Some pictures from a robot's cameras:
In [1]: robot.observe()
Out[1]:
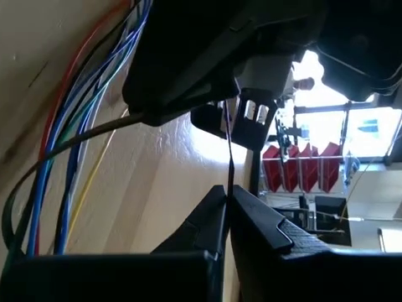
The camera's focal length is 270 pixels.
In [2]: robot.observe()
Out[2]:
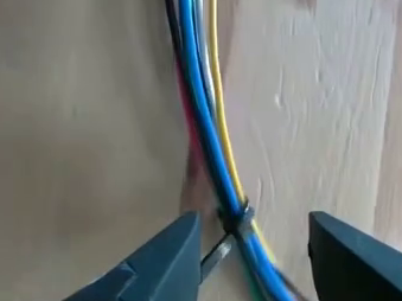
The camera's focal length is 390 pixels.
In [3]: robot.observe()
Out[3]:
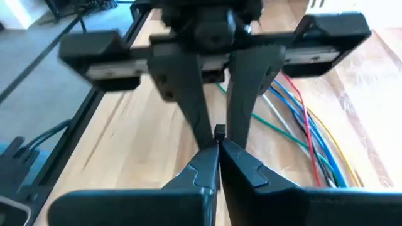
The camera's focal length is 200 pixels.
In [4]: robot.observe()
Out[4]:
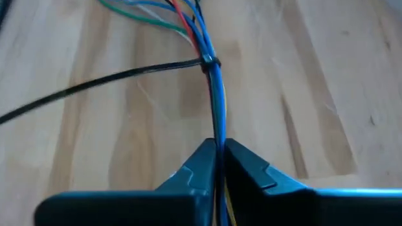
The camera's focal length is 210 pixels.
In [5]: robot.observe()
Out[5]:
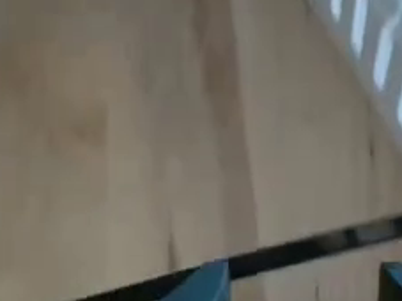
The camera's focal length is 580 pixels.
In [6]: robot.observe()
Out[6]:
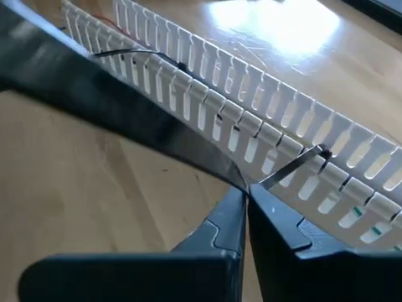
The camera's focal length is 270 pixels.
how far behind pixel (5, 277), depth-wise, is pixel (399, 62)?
191 mm
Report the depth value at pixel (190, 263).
33 mm
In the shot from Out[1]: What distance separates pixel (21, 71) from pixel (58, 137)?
36 mm
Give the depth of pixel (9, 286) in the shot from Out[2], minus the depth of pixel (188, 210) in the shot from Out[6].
-66 mm
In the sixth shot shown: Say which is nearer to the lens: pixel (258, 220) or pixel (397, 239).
Pixel (258, 220)
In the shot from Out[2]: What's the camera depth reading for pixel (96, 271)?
114 mm
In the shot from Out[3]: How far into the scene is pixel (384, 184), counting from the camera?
161 mm
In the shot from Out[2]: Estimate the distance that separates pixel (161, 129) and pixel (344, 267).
69 mm
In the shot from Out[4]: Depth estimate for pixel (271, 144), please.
113 mm
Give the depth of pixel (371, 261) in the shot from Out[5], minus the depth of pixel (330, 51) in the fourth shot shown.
31 mm
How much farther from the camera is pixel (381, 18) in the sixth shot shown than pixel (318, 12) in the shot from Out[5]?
210 mm
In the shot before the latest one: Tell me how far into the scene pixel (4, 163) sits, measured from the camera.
186 mm
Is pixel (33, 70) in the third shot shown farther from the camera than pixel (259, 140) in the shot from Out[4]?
Yes
